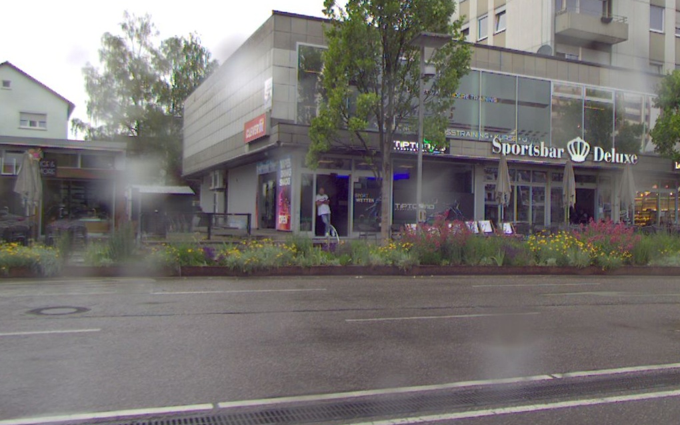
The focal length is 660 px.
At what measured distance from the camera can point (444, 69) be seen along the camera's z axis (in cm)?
2115

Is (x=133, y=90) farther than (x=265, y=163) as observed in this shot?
Yes

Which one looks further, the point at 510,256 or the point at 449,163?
the point at 449,163

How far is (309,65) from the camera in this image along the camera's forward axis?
26.4 metres

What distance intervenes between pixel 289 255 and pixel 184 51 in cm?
6050

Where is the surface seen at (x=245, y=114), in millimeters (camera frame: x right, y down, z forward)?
(-3746, -3794, 26797)

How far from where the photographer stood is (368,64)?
19.6m

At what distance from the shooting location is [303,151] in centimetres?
2098

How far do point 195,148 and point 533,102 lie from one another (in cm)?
1906

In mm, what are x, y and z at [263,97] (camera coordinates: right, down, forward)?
(-2732, -3997, 24049)

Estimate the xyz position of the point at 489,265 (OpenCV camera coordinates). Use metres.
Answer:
(3.43, 1.15, 14.73)

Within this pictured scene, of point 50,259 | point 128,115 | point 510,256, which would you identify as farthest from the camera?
point 128,115

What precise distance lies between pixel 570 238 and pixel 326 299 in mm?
8308

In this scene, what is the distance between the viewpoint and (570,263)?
590 inches

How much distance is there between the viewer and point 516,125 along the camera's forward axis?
27450mm

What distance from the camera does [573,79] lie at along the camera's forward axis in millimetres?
28666

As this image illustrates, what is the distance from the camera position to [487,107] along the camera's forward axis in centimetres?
2693

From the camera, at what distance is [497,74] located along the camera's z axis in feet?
89.0

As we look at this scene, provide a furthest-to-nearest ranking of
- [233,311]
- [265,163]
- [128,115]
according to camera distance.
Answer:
[128,115], [265,163], [233,311]

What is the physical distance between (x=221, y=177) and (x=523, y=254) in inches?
867

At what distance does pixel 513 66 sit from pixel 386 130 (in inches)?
361

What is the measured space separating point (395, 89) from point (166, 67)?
5445 centimetres

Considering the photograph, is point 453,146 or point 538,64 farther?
point 538,64
